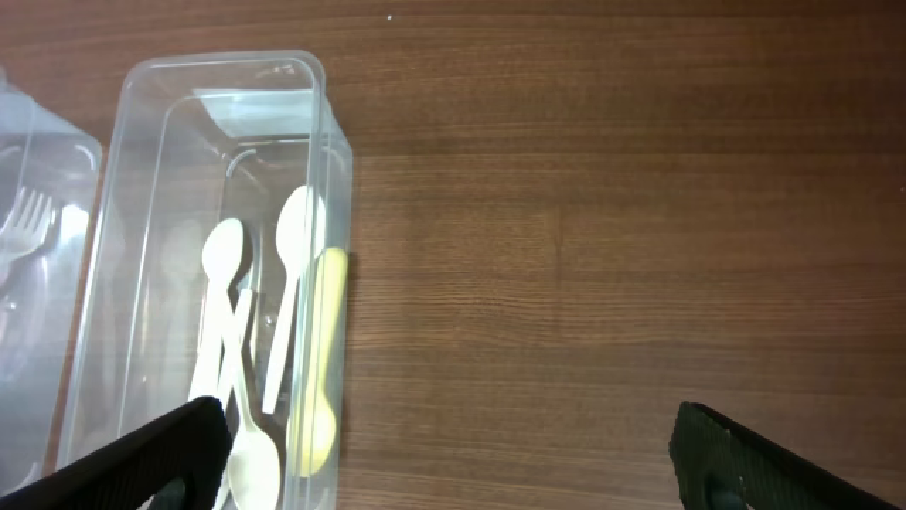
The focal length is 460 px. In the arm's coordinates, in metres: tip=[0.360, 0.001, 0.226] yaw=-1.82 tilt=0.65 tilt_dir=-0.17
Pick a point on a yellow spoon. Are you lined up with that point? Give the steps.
Yellow spoon: at (316, 417)
Spot straight below the gripper: (469, 377)
Gap right in the picture ≈ -0.104 m
Gap up in the picture ≈ -0.028 m
Picture right, in the arm's axes = (cos(yaw), sin(yaw)) = (cos(-1.82), sin(-1.82)) = (-0.247, -0.969)
Picture up, in the arm's axes = (-sin(yaw), cos(yaw)) = (0.969, -0.247)
Move = gap right * picture right + gap up * picture up = -0.104 * (-0.247, -0.969) + (-0.028) * (0.969, -0.247) = (-0.001, 0.108) m
New position = tip + move = (0.360, 0.001) + (-0.001, 0.108) = (0.359, 0.109) m
Length of the move = sqrt((-0.001)^2 + 0.108^2) = 0.108 m
Lined up (within 0.02 m)? 0.108 >= 0.02, so no
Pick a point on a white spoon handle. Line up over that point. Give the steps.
White spoon handle: at (278, 360)
Spot straight below the gripper: (469, 377)
Gap right in the picture ≈ -0.141 m
Gap up in the picture ≈ 0.011 m
Picture right, in the arm's axes = (cos(yaw), sin(yaw)) = (cos(-1.82), sin(-1.82)) = (-0.247, -0.969)
Picture up, in the arm's axes = (-sin(yaw), cos(yaw)) = (0.969, -0.247)
Move = gap right * picture right + gap up * picture up = -0.141 * (-0.247, -0.969) + 0.011 * (0.969, -0.247) = (0.045, 0.134) m
New position = tip + move = (0.360, 0.001) + (0.045, 0.134) = (0.405, 0.135) m
Length of the move = sqrt(0.045^2 + 0.134^2) = 0.141 m
Already lined up (within 0.02 m)? 0.141 >= 0.02, so no
